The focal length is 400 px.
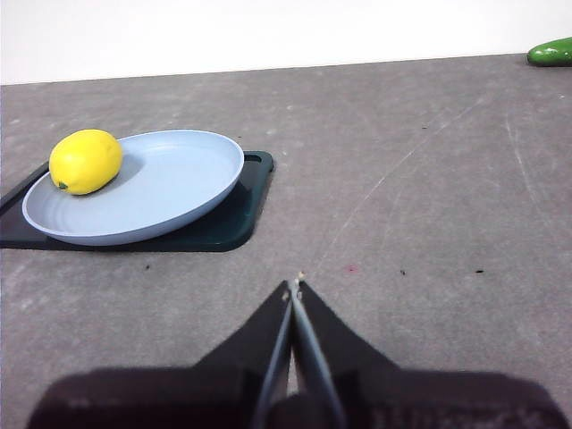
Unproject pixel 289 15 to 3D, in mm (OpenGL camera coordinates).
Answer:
(-7, 338, -691)

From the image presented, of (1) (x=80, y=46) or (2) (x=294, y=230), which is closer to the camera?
(2) (x=294, y=230)

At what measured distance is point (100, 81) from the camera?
0.76m

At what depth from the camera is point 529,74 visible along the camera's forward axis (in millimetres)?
602

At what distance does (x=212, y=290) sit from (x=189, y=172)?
0.543 feet

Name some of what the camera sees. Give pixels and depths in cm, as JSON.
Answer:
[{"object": "shallow grey-blue plastic plate", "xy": [171, 191], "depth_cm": 39.3}, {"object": "flat black tray", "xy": [237, 219], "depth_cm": 35.3}]

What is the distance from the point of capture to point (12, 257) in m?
0.34

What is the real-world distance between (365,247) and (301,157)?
0.17 meters

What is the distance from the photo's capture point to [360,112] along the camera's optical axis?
1.772 feet

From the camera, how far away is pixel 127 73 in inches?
30.33

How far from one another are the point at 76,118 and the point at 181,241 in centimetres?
40.1

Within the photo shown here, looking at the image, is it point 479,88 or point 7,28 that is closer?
point 479,88

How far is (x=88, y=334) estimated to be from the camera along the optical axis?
270mm

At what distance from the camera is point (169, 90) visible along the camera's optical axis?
2.251 feet

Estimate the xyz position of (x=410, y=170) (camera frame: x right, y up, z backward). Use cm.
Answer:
(11.9, 4.3, -40.7)

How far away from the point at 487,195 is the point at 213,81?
51.1 cm

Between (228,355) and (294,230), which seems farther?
(294,230)

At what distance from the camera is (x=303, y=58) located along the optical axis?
0.73 metres
